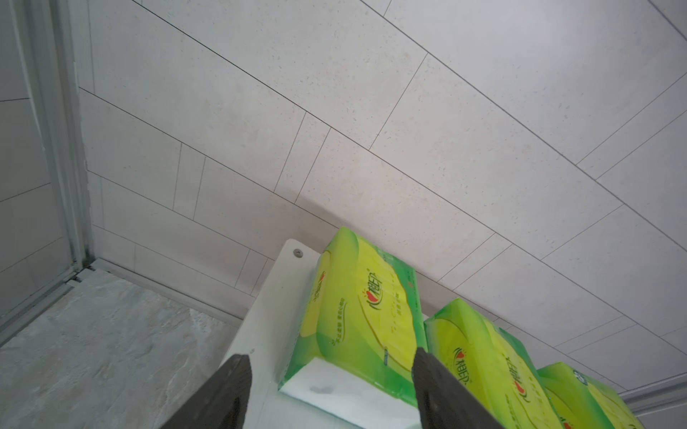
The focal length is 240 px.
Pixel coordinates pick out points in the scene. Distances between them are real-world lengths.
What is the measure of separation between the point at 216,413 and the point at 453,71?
1.163ft

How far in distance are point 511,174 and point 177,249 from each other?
58.3 cm

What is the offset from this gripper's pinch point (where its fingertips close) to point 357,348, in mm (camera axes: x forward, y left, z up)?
(60, -15, -25)

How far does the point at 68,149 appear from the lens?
13.95 inches

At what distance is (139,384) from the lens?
0.40m

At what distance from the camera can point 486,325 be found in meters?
0.25

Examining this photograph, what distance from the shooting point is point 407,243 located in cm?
41.1

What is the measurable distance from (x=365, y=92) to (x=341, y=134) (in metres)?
0.06

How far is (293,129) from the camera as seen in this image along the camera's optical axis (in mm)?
327

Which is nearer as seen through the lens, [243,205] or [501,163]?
[501,163]

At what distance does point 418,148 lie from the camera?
0.33 meters

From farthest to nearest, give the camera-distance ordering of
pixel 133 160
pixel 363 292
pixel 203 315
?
pixel 203 315 > pixel 133 160 > pixel 363 292

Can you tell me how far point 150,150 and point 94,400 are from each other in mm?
363

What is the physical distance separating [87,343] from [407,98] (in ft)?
2.00

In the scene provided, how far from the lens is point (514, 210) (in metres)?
0.36

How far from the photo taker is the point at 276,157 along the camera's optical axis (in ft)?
1.15

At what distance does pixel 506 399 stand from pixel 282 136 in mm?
352

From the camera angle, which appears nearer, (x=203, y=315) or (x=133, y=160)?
(x=133, y=160)

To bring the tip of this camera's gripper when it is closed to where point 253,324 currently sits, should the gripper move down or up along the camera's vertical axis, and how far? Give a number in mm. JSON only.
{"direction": "down", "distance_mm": 28}

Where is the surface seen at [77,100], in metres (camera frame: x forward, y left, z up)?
(0.332, 0.354, 0.162)

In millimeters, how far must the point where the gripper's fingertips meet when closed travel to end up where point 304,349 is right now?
73

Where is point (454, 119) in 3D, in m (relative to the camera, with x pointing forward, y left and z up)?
(0.310, -0.156, 0.127)

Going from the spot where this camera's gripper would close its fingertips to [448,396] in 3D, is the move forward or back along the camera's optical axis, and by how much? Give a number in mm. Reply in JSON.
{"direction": "back", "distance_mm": 27}

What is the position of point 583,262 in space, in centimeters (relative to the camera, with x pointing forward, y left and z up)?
(38.6, -40.2, -5.7)

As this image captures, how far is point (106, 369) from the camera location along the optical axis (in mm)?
387

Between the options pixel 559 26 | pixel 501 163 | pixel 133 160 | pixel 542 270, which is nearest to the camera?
pixel 559 26
